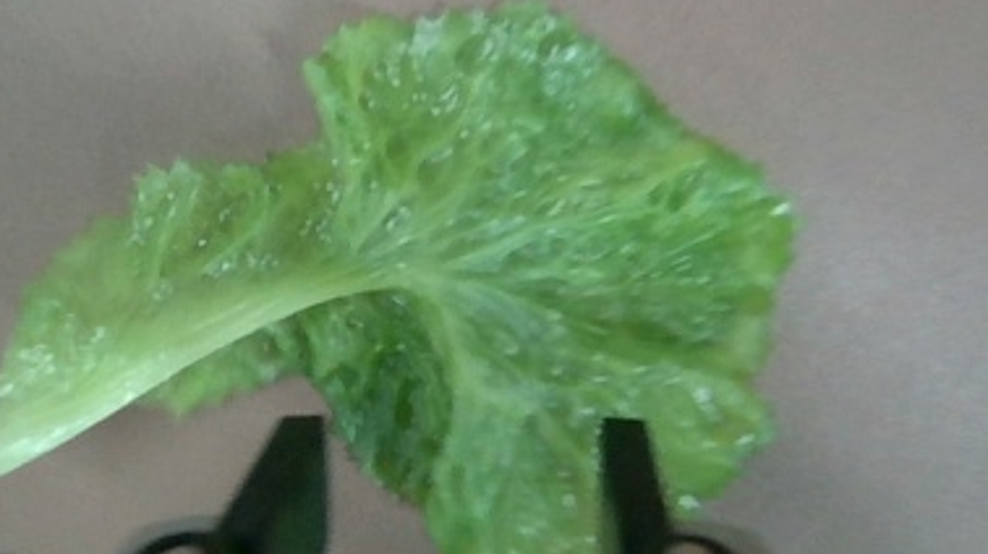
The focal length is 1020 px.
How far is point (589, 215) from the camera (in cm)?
22.2
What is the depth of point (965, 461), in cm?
25.1
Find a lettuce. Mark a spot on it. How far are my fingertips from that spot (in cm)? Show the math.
Where the fingertips would meet: at (459, 511), depth ≈ 16.4 cm
Lettuce: at (505, 260), depth ≈ 21.7 cm
Forward = object depth - fingertip depth = 21.7 - 16.4 = 5.3 cm
Right of the fingertips ≈ 0.7 cm
Down from the fingertips ≈ -3.4 cm
Straight-line distance = √(forward² + right² + down²) = √(5.3² + 0.7² + (-3.4)²) = 6.3 cm
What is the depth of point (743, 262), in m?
0.229
